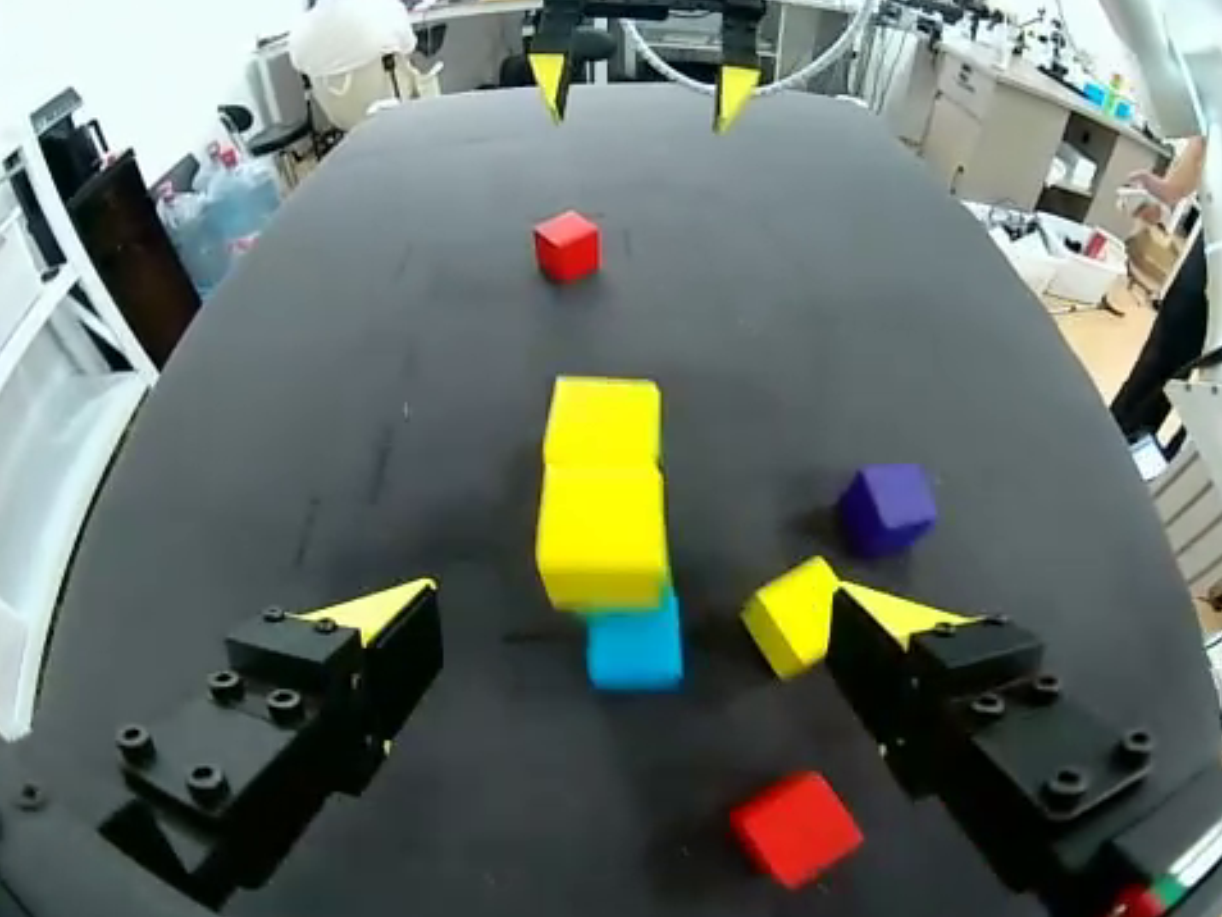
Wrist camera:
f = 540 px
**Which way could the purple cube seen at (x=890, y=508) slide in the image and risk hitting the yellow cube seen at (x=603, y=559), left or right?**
left

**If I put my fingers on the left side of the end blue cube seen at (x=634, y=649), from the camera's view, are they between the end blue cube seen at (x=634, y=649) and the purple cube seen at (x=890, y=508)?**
no

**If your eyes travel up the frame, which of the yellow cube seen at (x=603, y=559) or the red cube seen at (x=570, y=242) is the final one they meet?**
the red cube

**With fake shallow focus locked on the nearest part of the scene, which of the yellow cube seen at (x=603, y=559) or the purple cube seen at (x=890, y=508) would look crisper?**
the yellow cube

